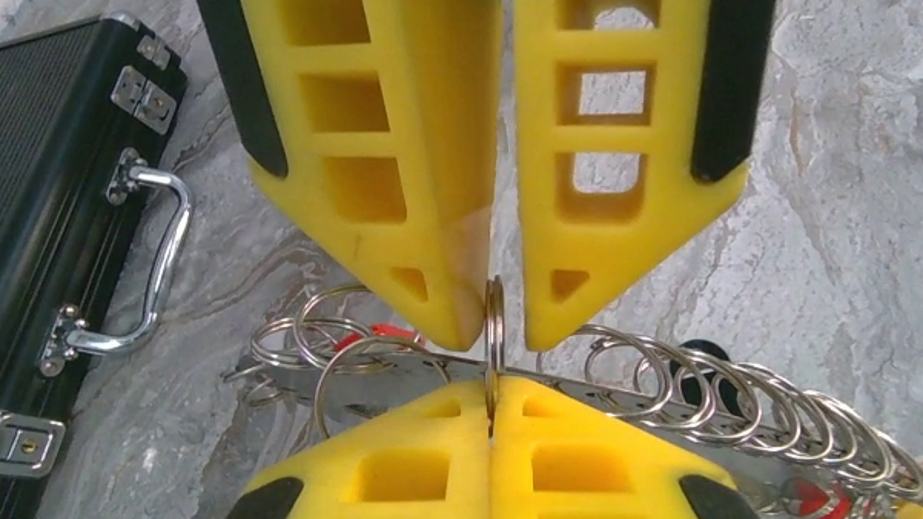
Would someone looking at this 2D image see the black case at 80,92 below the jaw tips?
No
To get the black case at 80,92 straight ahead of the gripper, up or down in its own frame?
Down
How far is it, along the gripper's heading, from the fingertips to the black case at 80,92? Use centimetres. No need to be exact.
25 cm
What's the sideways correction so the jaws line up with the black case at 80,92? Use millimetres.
Left 228 mm
